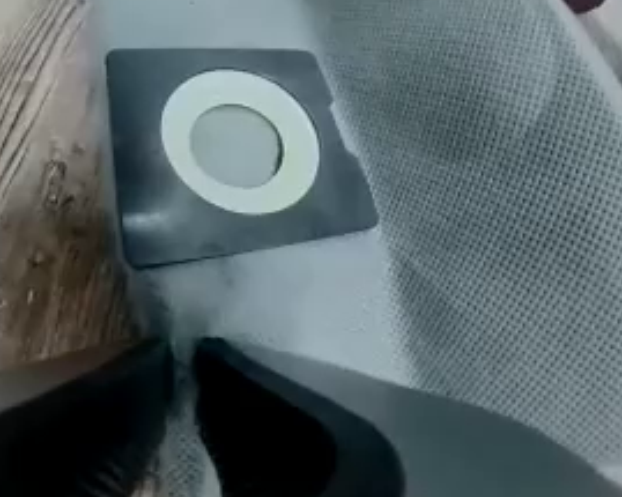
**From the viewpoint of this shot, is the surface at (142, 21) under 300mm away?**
Yes

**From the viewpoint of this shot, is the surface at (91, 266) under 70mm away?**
No

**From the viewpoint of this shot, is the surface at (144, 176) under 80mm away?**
No

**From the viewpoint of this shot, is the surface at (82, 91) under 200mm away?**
Yes

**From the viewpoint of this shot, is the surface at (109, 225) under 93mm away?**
No

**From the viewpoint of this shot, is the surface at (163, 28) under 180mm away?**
Yes

